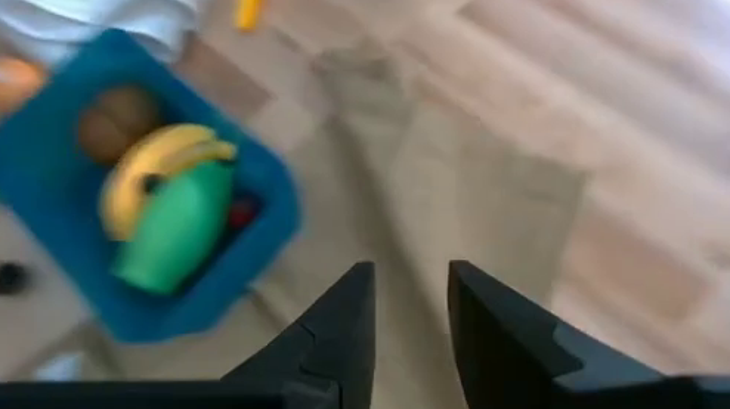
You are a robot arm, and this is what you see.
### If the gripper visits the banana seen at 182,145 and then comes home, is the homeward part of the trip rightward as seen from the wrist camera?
yes

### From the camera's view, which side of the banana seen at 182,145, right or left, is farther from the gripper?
left

